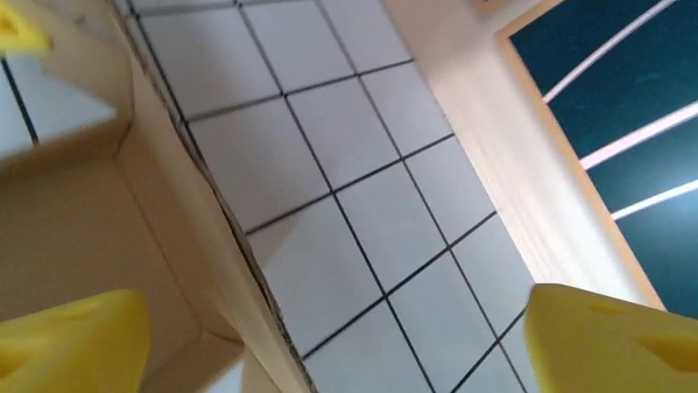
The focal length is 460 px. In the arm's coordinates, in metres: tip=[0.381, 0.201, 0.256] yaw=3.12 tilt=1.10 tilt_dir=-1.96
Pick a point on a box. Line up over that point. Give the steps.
Box: at (108, 206)
Going straight down, the gripper lands at: (102, 374)
Offset right in the picture ≈ -0.017 m
Offset up in the picture ≈ 0.099 m
Picture right, in the arm's axes = (cos(yaw), sin(yaw)) = (cos(3.12), sin(3.12)) = (-1.000, 0.022)
Picture up, in the arm's axes = (-sin(yaw), cos(yaw)) = (-0.022, -1.000)
Move = offset right · picture right + offset up · picture up = -0.017 · (-1.000, 0.022) + 0.099 · (-0.022, -1.000) = (0.015, -0.099) m
Goal = tip + move = (0.381, 0.201) + (0.015, -0.099) = (0.396, 0.102) m
Length of the move = √(0.015² + (-0.099)²) = 0.100 m
Lined up before the move (within 0.02 m)? 0.100 ≥ 0.02, so no
